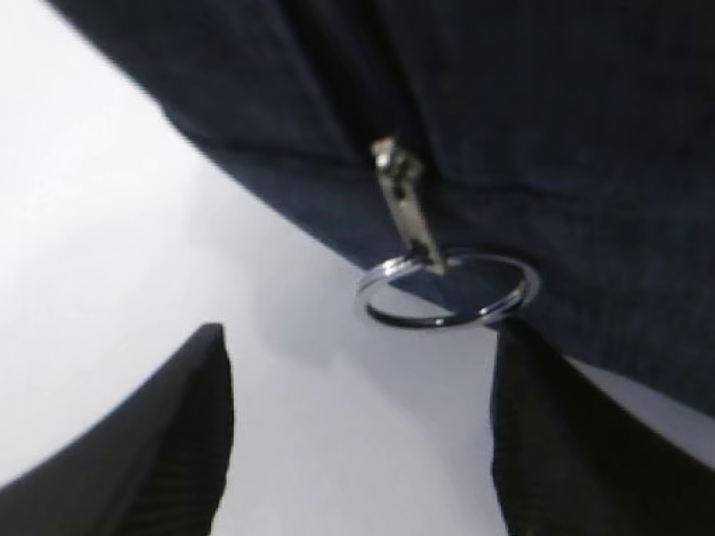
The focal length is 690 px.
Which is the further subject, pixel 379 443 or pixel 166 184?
pixel 166 184

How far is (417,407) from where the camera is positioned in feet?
0.596

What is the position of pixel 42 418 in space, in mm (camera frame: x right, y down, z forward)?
(-101, 48, 229)

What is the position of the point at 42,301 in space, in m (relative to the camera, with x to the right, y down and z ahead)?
(-0.111, 0.012, 0.247)

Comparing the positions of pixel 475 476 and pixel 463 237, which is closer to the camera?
pixel 463 237

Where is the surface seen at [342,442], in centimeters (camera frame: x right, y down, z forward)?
(-0.4, 4.6, 18.7)

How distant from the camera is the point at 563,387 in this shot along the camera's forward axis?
9.4cm

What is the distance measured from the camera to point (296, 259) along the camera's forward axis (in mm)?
211

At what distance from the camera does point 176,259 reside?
229 millimetres

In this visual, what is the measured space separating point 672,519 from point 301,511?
13.3 centimetres

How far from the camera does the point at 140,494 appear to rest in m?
0.075

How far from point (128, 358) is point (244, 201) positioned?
0.062m

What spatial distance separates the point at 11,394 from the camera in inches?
9.37

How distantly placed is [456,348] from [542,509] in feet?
0.292

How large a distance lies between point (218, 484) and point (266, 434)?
0.084 meters

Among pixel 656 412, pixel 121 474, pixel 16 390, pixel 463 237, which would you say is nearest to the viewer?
pixel 121 474

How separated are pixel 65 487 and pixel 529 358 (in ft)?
0.206

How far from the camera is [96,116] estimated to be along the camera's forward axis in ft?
0.880

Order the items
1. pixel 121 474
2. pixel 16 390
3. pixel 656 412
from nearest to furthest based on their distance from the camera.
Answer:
1. pixel 121 474
2. pixel 656 412
3. pixel 16 390

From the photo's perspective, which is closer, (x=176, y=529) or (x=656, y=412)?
(x=176, y=529)

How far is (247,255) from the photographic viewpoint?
219mm

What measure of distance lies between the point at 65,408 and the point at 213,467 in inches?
5.47

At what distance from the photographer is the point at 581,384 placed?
0.095m
